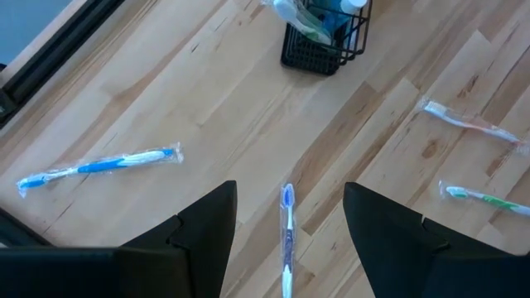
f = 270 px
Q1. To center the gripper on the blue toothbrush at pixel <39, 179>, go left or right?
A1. Left.

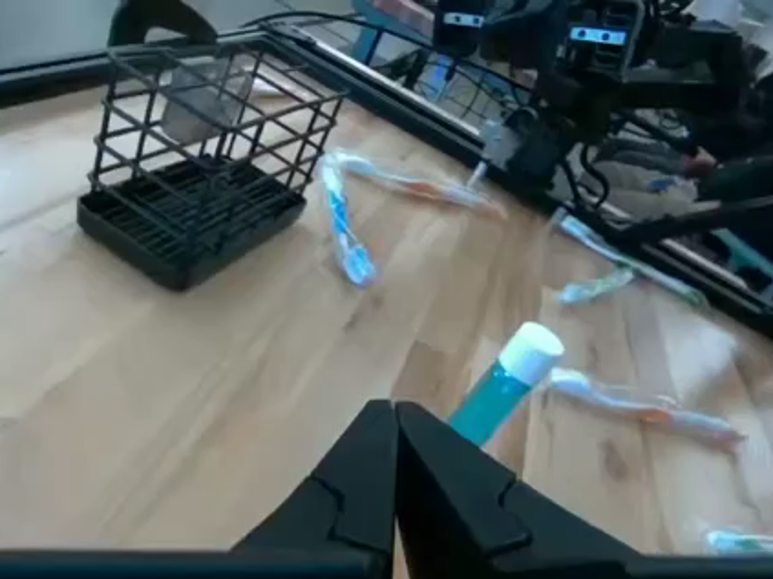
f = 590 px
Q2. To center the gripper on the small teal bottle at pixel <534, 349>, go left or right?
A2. Right.

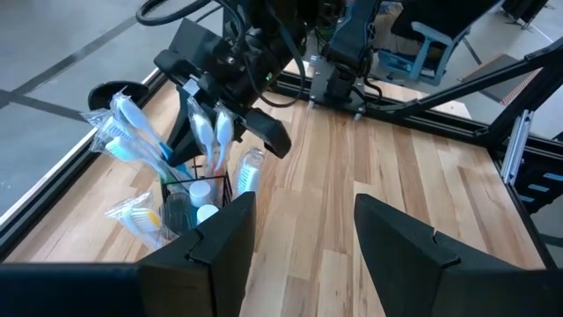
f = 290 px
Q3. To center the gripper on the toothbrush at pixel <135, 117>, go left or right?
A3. Left.

